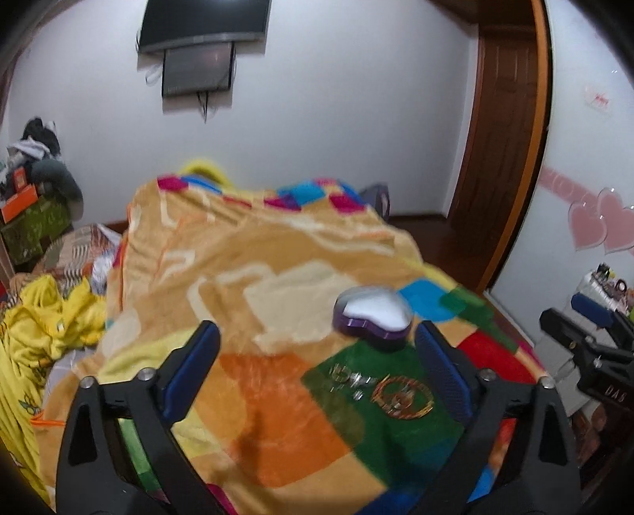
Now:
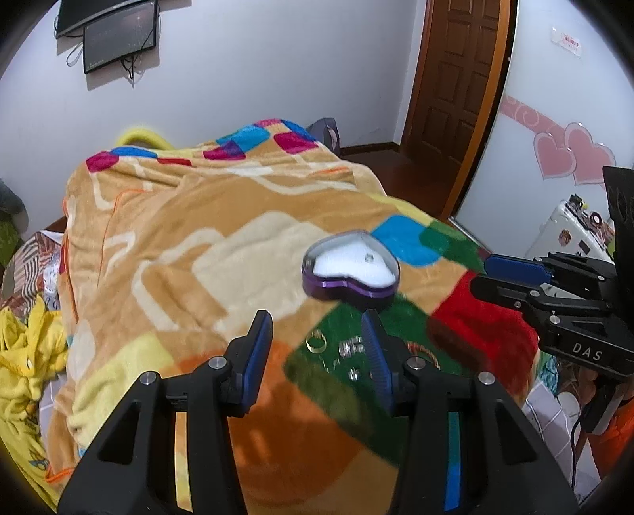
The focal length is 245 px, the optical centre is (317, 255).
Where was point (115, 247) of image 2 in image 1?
[173, 259]
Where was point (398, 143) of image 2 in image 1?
[446, 215]
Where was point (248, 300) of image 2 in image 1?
[285, 325]
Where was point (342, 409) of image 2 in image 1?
[341, 418]
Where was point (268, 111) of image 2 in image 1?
[327, 167]
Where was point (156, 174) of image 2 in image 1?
[220, 209]
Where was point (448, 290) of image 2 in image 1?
[454, 342]
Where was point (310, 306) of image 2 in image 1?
[334, 339]
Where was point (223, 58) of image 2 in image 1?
[290, 112]
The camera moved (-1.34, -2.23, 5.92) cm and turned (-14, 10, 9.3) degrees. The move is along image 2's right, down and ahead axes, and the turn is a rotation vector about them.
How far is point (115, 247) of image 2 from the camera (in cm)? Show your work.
Match in image 1: (173, 259)
Lens distortion: too large to triangulate
Depth by eye ≈ 32.4 cm
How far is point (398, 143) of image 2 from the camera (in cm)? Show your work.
Match in image 1: (446, 215)
Lens distortion: too large to triangulate
Depth by eye ≈ 204.5 cm
